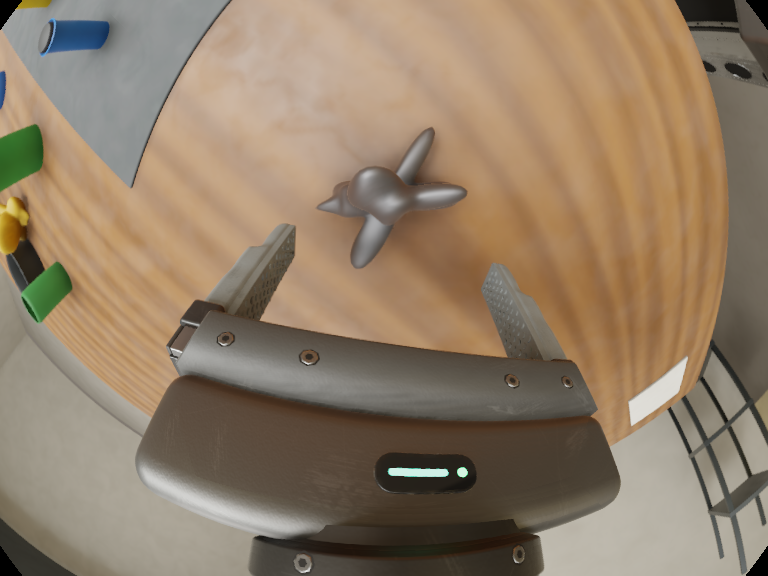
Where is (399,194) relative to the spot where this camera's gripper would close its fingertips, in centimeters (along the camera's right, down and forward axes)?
(0.2, -2.9, -2.1)

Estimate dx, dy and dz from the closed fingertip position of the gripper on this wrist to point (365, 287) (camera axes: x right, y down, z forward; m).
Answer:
(-0.021, 0.016, 0.072)

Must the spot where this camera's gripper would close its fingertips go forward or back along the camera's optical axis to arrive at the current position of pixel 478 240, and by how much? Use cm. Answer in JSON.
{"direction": "forward", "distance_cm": 4.5}

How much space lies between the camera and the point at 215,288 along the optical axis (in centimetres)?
8.8

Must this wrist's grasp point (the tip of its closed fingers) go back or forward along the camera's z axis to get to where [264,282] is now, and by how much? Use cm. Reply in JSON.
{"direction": "back", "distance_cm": 4.6}

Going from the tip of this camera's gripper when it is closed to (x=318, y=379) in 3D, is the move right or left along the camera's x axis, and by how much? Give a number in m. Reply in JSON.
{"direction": "left", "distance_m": 0.020}

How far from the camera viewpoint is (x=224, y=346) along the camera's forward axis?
0.055 m

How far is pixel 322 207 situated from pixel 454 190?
0.080 meters

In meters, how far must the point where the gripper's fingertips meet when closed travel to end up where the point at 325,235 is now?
0.070

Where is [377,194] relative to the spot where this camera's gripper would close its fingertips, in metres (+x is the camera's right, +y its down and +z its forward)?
(-0.009, -0.028, -0.025)

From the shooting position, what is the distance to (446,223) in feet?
0.623

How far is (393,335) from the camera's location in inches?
10.00

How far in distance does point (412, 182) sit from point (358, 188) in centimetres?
4.8

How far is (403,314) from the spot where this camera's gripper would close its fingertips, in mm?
96

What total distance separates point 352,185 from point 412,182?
0.047m

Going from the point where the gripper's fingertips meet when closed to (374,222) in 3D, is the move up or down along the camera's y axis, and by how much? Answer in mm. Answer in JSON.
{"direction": "up", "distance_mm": 23}

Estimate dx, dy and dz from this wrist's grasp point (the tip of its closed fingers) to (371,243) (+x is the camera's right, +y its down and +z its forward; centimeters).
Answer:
(-1.4, -1.1, 1.7)

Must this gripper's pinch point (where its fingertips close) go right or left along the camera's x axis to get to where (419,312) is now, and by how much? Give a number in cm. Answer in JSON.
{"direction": "right", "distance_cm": 2.5}

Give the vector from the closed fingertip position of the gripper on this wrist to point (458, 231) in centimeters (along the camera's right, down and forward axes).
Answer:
(4.8, -2.4, 4.1)

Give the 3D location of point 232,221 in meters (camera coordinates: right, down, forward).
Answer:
(-0.117, -0.052, 0.190)
